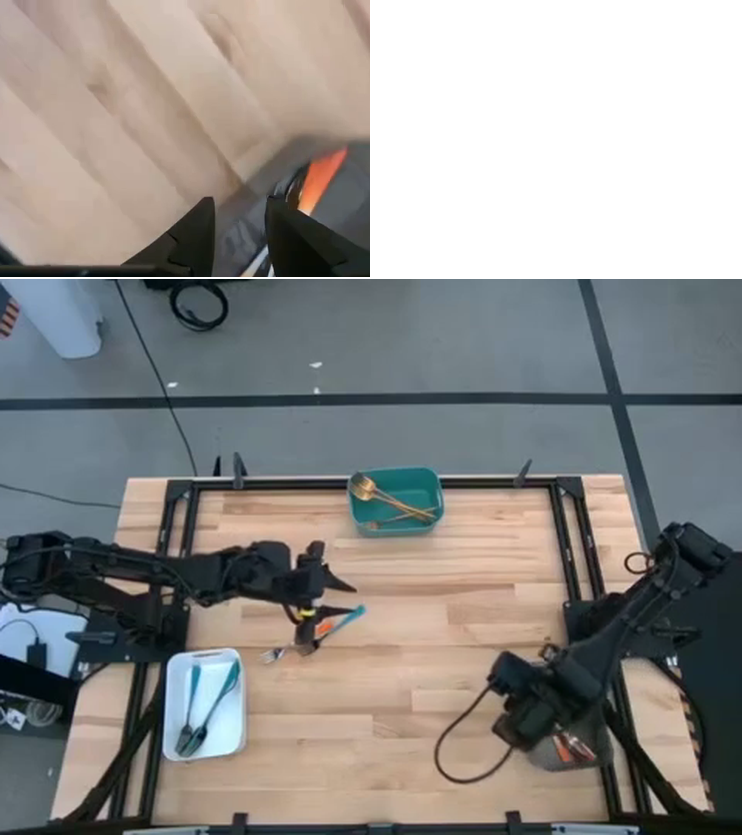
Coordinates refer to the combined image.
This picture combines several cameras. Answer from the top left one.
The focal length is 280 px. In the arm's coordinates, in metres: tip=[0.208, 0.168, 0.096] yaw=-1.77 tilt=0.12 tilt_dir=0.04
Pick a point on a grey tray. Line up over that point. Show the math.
Grey tray: at (366, 200)
Spot straight below the gripper: (234, 147)
Offset right in the image ≈ 0.109 m
Offset up in the image ≈ -0.044 m
Image right, in the arm's axes = (cos(yaw), sin(yaw)) = (cos(-1.77), sin(-1.77)) = (-0.198, -0.980)
Image up, in the arm's axes = (-sin(yaw), cos(yaw)) = (0.980, -0.198)
Move = offset right × image right + offset up × image up = 0.109 × (-0.198, -0.980) + (-0.044) × (0.980, -0.198) = (-0.065, -0.098) m
Goal = tip + move = (0.208, 0.168) + (-0.065, -0.098) = (0.143, 0.070) m
Length of the move = √((-0.065)² + (-0.098)²) = 0.118 m
Lined up before moving (within 0.02 m)? 0.118 ≥ 0.02, so no
